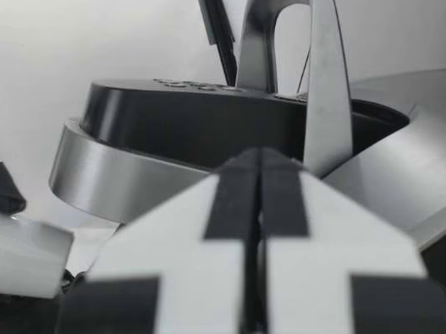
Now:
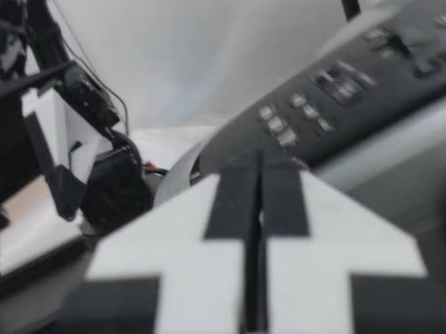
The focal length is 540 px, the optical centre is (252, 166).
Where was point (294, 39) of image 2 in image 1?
hidden
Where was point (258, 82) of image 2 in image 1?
hidden
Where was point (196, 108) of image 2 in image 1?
hidden
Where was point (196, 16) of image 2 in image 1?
hidden
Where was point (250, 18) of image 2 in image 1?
hidden
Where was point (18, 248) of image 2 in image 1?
out of view
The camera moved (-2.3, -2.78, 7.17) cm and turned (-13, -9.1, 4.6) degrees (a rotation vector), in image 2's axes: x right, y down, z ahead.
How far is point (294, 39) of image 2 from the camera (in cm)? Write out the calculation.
Match in image 1: hidden, so can't triangulate
Depth by eye ≈ 82.6 cm
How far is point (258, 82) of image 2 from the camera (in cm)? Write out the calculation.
Match in image 1: hidden, so can't triangulate
Depth by eye ≈ 89.4 cm
